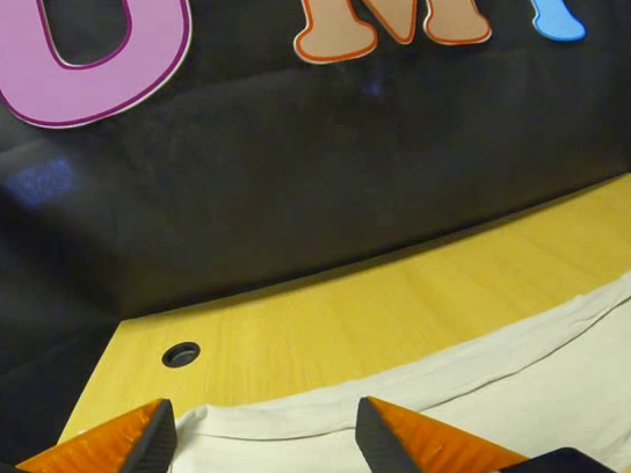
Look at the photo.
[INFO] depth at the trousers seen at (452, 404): 25.7 centimetres
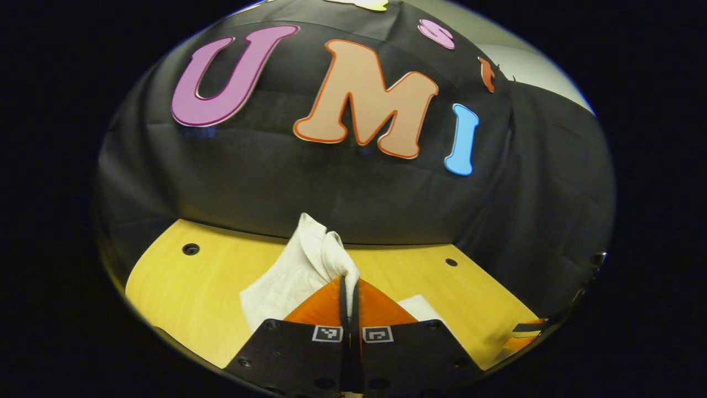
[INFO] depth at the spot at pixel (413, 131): 36.9 centimetres
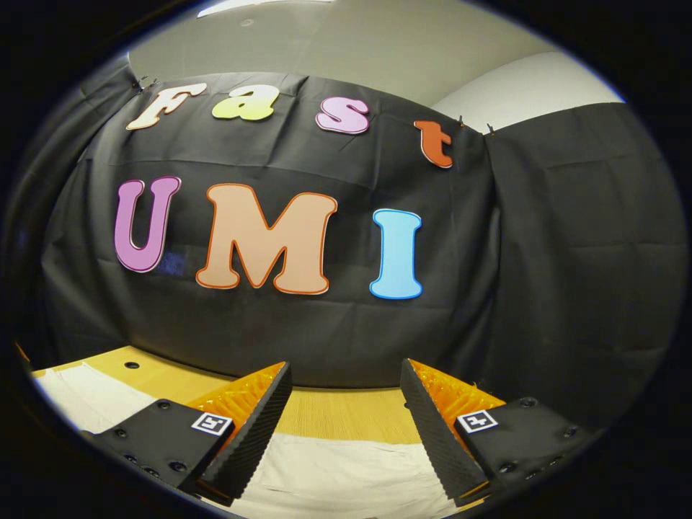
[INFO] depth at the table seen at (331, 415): 44.7 centimetres
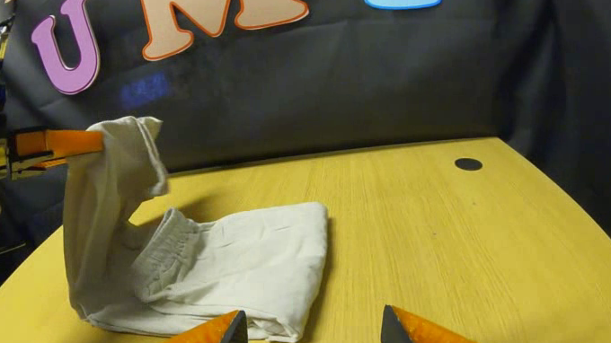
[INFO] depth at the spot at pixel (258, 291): 25.7 centimetres
